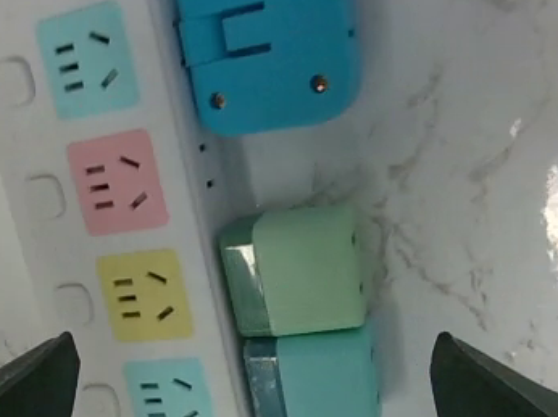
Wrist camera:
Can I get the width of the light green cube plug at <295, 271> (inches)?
1.9 inches
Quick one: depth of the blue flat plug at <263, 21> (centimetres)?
19.6 centimetres
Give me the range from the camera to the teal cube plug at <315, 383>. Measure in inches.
8.8 inches
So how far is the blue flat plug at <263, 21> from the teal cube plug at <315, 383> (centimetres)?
12.2 centimetres
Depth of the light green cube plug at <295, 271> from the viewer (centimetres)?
21.3 centimetres
